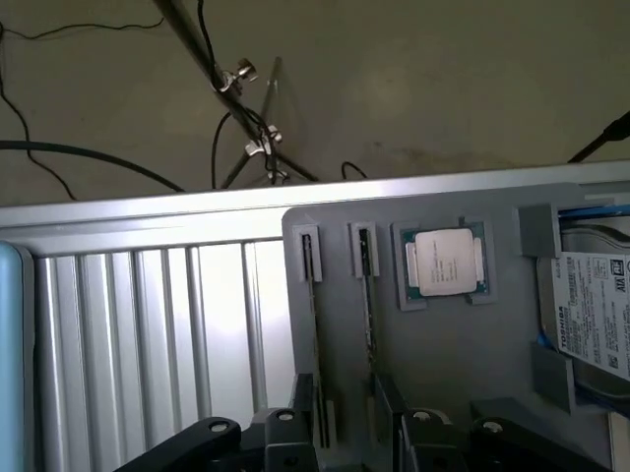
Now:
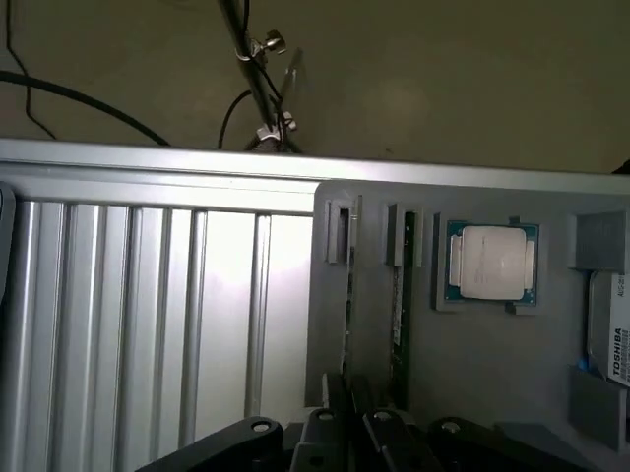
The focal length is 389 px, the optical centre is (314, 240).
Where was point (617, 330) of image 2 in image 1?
[560, 308]
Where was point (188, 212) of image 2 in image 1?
[182, 250]
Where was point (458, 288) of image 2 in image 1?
[417, 289]
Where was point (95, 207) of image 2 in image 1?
[102, 256]
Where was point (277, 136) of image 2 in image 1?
[264, 149]
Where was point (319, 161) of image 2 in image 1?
[286, 191]
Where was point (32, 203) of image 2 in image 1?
[47, 258]
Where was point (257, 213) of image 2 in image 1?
[242, 242]
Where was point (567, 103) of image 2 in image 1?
[549, 74]
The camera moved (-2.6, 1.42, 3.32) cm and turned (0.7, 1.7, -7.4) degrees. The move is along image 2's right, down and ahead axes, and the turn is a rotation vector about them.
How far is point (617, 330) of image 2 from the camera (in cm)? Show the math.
Match in image 1: (560, 308)
Lens distortion: small
Without the rotation = (560, 308) rotated by (-0.7, -1.7, 7.4) degrees = (534, 342)
Parallax in x = 534 - 617 = -83 px
Pixels from centre = 534 - 314 = 220 px
Depth = (focal length * move right - pixels from centre * move ahead) / parallax = (389 * (-2.6) - 220 * 3.32) / (-83) = (-1011.4 - 730.4) / (-83) = -1741.8 / (-83) = 21.0 cm
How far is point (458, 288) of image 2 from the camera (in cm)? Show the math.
Match in image 1: (417, 289)
Lens distortion: small
Without the rotation = (417, 289) rotated by (-0.7, -1.7, 7.4) degrees = (398, 306)
Parallax in x = 398 - 458 = -60 px
Pixels from centre = 398 - 314 = 84 px
Depth = (focal length * move right - pixels from centre * move ahead) / parallax = (389 * (-2.6) - 84 * 3.32) / (-60) = (-1011.4 - 278.88) / (-60) = -1290.28 / (-60) = 21.5 cm
